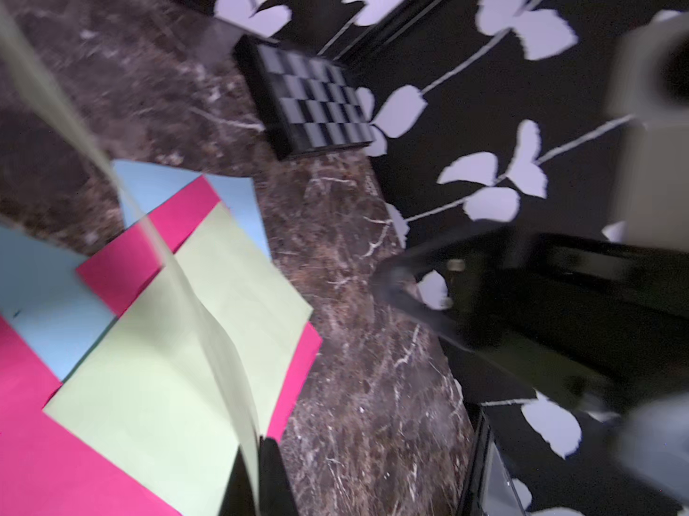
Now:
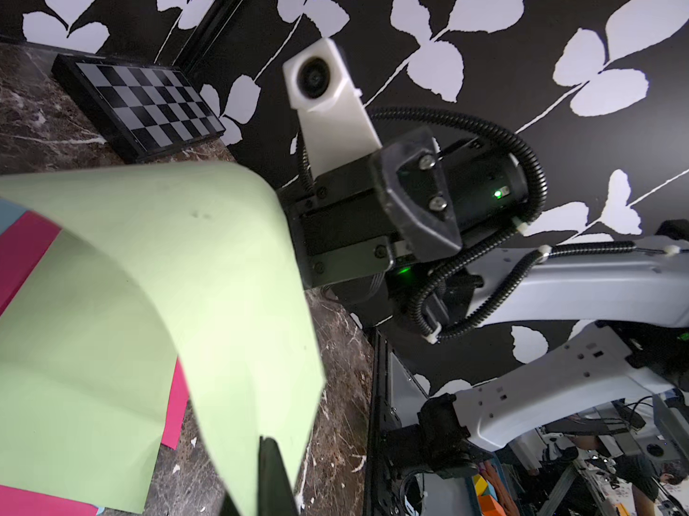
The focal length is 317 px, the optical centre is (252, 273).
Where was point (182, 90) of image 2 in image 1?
[343, 89]
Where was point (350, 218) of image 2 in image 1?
moved
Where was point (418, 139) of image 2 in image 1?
moved
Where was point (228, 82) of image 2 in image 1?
[388, 89]
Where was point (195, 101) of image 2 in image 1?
[352, 104]
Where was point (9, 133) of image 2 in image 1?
[187, 104]
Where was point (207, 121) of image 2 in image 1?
[360, 128]
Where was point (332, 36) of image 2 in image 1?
[537, 61]
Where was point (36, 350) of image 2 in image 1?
[168, 331]
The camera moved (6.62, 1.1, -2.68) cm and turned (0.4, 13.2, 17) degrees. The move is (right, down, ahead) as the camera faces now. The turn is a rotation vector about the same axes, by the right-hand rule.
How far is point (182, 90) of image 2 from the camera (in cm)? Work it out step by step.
Same point in image 1: (343, 89)
Lens distortion: small, but non-square pixels can throw off triangulation
Depth by eye ≈ 57.8 cm
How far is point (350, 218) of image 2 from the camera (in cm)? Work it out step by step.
Same point in image 1: it moved, so can't triangulate
Depth by eye ≈ 17.5 cm
